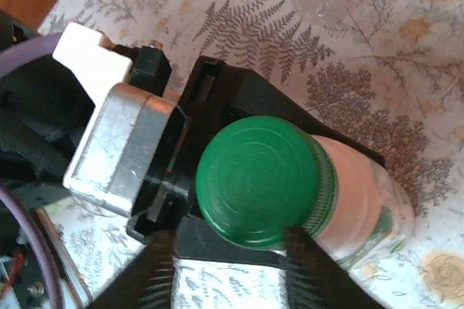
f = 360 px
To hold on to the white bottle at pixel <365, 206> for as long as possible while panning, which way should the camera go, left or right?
Right

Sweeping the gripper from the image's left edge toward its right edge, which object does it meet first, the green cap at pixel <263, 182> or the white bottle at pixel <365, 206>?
The green cap

